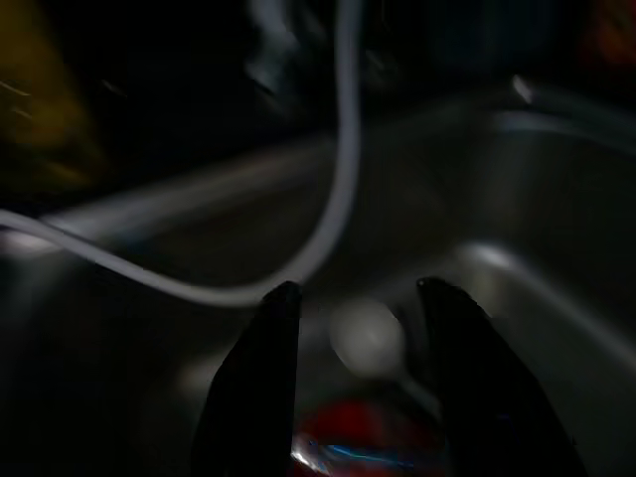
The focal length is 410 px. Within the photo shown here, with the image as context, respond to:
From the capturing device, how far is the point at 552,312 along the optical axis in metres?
0.431

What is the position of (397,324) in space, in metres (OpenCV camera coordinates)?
(0.079, 0.094, 0.426)

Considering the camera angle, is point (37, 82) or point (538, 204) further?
point (538, 204)

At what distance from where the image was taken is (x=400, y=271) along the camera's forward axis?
469 millimetres

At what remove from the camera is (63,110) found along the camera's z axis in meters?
0.293

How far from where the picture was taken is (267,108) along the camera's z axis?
14.61 inches

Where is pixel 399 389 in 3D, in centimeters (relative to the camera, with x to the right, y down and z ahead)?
(7.4, 14.8, 38.9)

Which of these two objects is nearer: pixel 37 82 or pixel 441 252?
pixel 37 82

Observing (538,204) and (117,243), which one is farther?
(538,204)

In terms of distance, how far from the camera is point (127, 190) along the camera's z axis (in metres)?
0.312

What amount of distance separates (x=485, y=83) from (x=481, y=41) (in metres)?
0.041

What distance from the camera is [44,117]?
291 millimetres

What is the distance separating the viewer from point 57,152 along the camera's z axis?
304 mm

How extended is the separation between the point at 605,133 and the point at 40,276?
1.553 feet

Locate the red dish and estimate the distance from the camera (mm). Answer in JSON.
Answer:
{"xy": [369, 442], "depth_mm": 307}

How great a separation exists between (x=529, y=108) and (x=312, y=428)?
1.183ft

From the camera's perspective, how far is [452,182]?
427 millimetres

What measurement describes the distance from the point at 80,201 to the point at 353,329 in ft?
0.887
